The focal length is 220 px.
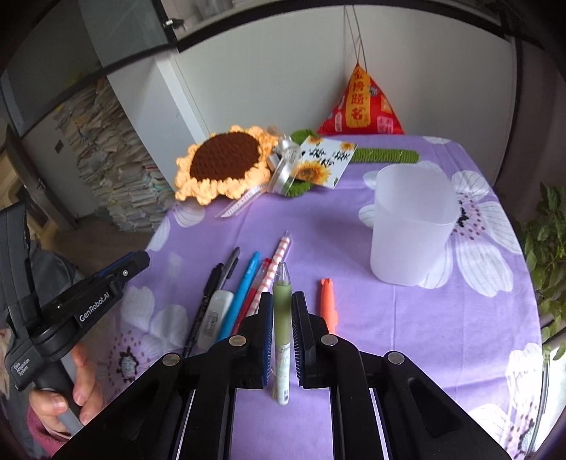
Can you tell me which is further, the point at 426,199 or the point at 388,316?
the point at 388,316

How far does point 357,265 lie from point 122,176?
1239 mm

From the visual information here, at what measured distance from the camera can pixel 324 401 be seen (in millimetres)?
146

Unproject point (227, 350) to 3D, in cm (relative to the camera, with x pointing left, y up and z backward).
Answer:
(2.0, -4.1, -7.3)

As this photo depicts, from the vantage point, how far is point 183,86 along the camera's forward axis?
0.498 m

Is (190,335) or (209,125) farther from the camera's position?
(209,125)

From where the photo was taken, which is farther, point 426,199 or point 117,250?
point 117,250

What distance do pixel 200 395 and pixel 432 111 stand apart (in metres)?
0.723

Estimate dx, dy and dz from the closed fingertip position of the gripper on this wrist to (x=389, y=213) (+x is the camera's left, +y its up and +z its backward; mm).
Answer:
(-71, 56, -2)

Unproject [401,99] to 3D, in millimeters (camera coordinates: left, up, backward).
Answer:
(-329, 389, -436)

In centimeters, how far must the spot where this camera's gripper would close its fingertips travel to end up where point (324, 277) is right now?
10.3

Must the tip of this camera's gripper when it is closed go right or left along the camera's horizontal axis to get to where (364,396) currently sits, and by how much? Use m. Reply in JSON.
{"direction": "right", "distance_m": 0.023}

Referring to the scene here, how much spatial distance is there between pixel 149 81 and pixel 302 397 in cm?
79.3

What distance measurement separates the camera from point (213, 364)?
6.4cm

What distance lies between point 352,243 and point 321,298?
0.077 m

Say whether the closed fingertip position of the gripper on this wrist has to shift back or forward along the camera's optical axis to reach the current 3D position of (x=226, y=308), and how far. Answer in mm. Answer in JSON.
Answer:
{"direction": "forward", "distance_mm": 80}

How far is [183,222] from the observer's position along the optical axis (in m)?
0.352

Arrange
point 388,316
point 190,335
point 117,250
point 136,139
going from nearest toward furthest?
point 388,316, point 190,335, point 136,139, point 117,250

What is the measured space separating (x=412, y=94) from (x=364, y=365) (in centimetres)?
65.2

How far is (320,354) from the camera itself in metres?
0.076

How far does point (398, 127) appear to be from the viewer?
1.196 ft

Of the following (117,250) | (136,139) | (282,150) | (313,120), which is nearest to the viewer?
(282,150)

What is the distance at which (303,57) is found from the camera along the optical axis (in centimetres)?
40.9

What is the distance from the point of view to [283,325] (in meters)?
0.120

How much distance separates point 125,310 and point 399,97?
2.531ft

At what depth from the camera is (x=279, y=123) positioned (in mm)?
586

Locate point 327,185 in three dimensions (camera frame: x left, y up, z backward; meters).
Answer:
(-0.062, 0.075, -0.277)
